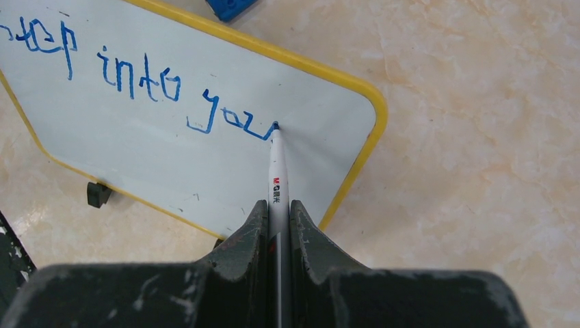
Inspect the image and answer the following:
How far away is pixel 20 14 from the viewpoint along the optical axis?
19.3cm

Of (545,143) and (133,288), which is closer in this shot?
(133,288)

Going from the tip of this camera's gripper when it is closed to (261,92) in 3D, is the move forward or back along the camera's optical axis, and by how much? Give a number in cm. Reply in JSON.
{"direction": "forward", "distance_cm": 1.8}

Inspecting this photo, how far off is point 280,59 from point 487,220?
295mm

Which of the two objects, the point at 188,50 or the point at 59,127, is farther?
the point at 59,127

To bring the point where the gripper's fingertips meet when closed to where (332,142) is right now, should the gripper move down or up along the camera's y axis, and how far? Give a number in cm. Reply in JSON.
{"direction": "up", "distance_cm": 3.4}

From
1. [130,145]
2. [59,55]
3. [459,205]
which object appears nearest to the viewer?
[59,55]

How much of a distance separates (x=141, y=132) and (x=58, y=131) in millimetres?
110

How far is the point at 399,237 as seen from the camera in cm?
31.8

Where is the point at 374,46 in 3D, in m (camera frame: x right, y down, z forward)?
(0.096, -0.136, 0.335)

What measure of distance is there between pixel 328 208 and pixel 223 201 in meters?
0.094

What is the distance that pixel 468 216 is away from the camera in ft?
1.039

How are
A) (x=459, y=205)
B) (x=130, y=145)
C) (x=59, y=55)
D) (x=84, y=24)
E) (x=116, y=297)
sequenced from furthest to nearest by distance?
(x=459, y=205) → (x=130, y=145) → (x=59, y=55) → (x=84, y=24) → (x=116, y=297)

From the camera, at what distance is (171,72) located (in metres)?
0.181

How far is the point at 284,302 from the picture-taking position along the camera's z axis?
0.090 meters

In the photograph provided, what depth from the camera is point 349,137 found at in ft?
0.545

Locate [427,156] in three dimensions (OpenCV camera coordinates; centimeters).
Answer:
(15.0, -1.1, 32.3)

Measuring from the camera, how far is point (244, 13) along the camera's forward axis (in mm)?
343

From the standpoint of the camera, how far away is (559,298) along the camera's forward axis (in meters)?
0.307

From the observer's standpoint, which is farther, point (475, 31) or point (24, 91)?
point (475, 31)

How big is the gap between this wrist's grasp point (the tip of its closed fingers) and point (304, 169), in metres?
0.051

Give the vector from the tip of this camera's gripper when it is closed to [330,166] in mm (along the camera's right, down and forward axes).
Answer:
(29, -20, 36)

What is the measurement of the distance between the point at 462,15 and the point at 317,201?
11.53 inches

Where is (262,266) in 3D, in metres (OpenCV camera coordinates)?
(-0.007, 0.024, 0.069)

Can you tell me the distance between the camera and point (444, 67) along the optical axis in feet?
1.082

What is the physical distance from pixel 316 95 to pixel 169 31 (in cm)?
8.9

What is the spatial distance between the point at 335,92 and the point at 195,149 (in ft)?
0.392
